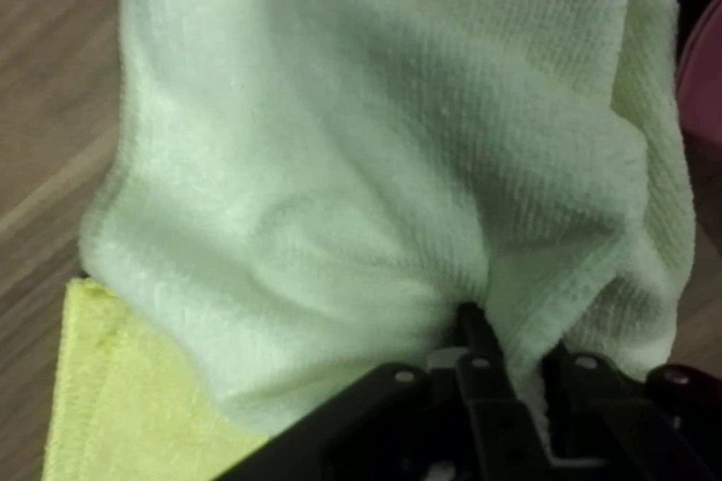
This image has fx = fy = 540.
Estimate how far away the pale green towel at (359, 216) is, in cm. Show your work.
Physical size ≈ 18.3 cm
Endpoints: (86, 216), (693, 216)
Size in the image = 693 - 86 = 607 px
Depth = focal length * physical size / size in the image = 540 * 18.3 / 607 = 16.3 cm
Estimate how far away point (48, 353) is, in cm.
18.9
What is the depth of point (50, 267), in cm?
18.3
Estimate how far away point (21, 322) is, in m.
0.19
